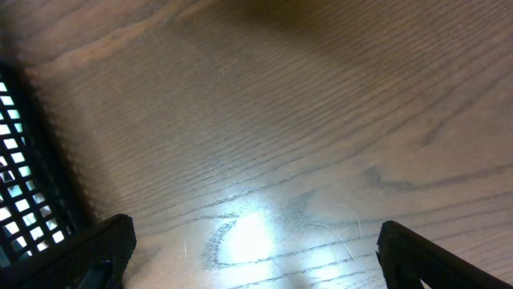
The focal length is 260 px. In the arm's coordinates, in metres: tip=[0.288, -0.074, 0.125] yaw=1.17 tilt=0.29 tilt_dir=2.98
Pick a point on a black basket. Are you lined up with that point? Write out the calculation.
Black basket: at (43, 216)
Where the gripper would land: (266, 159)
Gap right in the image ≈ -0.182 m
Gap up in the image ≈ -0.043 m
Image right, in the arm's axes = (cos(yaw), sin(yaw)) = (cos(1.17), sin(1.17)) = (0.390, 0.921)
Image up, in the arm's axes = (-sin(yaw), cos(yaw)) = (-0.921, 0.390)
Move = gap right · image right + gap up · image up = -0.182 · (0.390, 0.921) + (-0.043) · (-0.921, 0.390) = (-0.031, -0.184) m
New position = tip + move = (0.288, -0.074) + (-0.031, -0.184) = (0.257, -0.258) m
Distance to move = √((-0.031)² + (-0.184)²) = 0.187 m
Lined up (within 0.02 m)? 0.187 ≥ 0.02, so no
